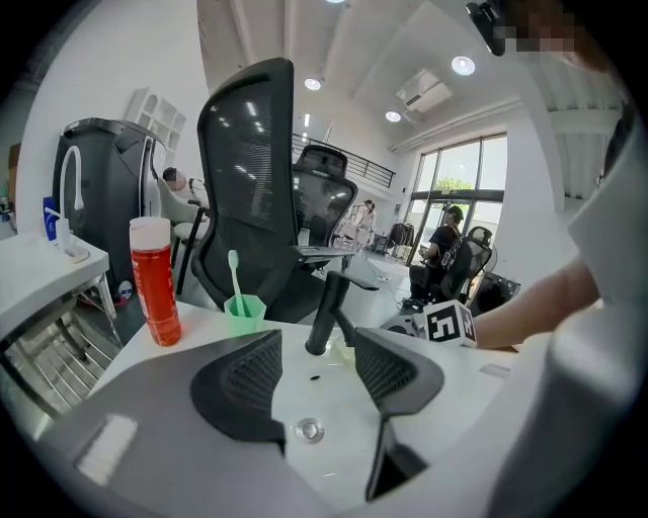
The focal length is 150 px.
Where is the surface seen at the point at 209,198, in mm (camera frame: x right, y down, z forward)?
(-416, -216, 475)

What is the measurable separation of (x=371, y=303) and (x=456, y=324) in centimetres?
171.6

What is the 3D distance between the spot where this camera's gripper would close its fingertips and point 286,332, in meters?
0.251

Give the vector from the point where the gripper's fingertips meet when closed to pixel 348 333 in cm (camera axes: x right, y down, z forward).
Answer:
(3.1, 5.4, 8.9)

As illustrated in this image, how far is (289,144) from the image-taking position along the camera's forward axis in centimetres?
20.9

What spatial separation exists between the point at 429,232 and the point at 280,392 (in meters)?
5.745

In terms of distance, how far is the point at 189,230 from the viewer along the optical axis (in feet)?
2.640

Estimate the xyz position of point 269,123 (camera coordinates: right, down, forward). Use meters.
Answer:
(-0.085, -0.222, 0.200)

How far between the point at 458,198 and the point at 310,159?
16.192 ft

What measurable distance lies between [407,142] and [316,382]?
751.2 centimetres

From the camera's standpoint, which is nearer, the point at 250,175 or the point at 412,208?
the point at 250,175

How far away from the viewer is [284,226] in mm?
299

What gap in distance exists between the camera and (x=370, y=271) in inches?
121.61

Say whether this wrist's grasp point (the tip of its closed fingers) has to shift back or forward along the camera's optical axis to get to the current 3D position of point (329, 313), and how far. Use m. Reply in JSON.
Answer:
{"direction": "forward", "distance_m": 0.148}

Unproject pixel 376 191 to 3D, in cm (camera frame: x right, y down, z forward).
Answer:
(235.0, -278.3, 603.3)

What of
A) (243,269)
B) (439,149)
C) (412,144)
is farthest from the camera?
(412,144)

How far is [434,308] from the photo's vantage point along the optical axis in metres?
0.212

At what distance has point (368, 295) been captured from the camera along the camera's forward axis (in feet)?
6.383

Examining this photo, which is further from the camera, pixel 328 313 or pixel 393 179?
pixel 393 179

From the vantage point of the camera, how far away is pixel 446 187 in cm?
391.4

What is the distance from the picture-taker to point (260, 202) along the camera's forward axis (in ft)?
1.006

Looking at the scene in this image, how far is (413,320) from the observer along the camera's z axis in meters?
0.244

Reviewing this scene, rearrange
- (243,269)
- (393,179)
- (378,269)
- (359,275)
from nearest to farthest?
(243,269)
(359,275)
(378,269)
(393,179)

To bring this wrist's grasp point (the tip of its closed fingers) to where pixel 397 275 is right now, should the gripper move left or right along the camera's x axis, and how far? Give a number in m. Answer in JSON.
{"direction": "right", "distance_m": 1.784}

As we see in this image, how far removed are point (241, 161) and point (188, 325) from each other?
0.366 m

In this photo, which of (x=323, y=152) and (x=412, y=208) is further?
(x=412, y=208)

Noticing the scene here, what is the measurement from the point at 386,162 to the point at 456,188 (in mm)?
3267
